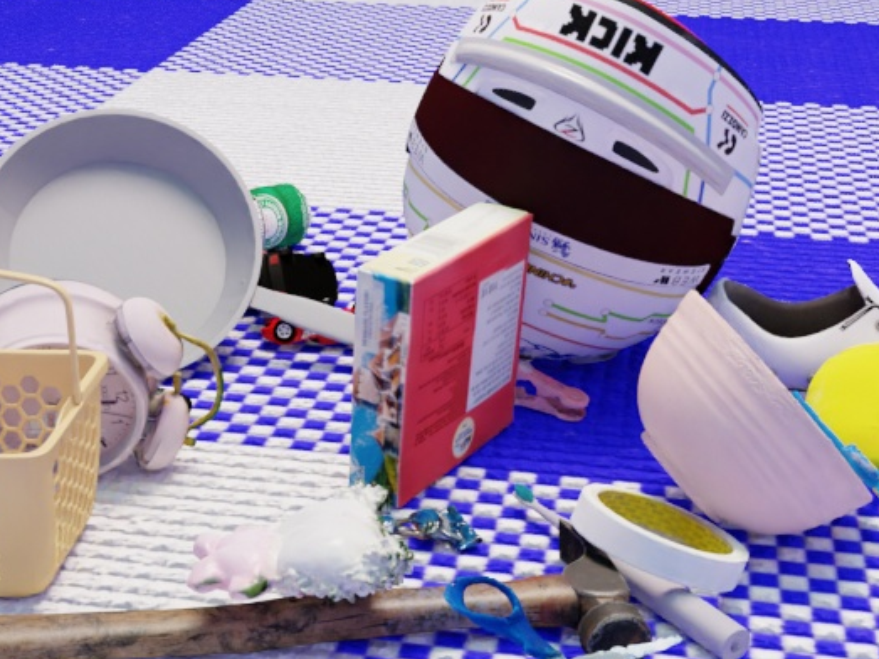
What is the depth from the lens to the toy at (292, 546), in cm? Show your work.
Edge pixels: (193, 589), (387, 527)
Physical size parallel to the image plane ≈ 10.0 cm
Size in the image = √((387 - 193)² + (589 - 527)²) = 204 px
Focal length ≈ 1540 px
Depth = focal length × physical size / size in the image = 1540 × 10.0 / 204 = 75.5 cm
